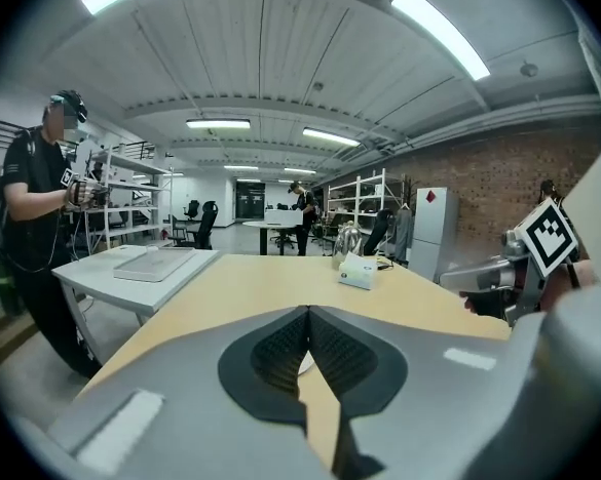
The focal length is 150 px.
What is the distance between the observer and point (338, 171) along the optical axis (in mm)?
4822

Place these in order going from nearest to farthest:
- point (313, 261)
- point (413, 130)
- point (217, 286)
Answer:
1. point (217, 286)
2. point (313, 261)
3. point (413, 130)

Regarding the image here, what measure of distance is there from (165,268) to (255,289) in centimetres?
40.1

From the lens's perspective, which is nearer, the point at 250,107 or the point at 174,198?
the point at 250,107

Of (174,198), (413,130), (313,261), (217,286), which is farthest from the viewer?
(174,198)

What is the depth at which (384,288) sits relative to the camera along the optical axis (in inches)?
21.00

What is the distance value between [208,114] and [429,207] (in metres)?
4.09

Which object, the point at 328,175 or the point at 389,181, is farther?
the point at 328,175

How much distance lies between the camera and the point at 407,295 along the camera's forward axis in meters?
0.47

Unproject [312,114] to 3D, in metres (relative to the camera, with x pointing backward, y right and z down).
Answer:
(-2.097, 0.192, -2.078)

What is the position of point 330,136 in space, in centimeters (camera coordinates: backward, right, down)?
(-250.9, 55.0, -192.9)

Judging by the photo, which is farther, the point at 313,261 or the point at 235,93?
the point at 235,93

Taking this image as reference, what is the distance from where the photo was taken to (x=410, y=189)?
8.070 feet

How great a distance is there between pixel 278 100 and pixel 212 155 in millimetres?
3300

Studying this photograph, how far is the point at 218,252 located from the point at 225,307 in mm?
542

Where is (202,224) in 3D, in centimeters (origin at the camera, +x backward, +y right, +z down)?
(-178.7, -124.5, -19.2)

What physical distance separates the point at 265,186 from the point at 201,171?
2298mm

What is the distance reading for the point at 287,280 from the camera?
1.947ft

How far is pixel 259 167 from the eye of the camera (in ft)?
14.95

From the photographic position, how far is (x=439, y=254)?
5.779 feet

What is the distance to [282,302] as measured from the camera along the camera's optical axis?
0.45 metres

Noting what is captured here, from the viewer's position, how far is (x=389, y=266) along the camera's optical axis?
2.446ft

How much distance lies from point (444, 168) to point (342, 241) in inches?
113.02
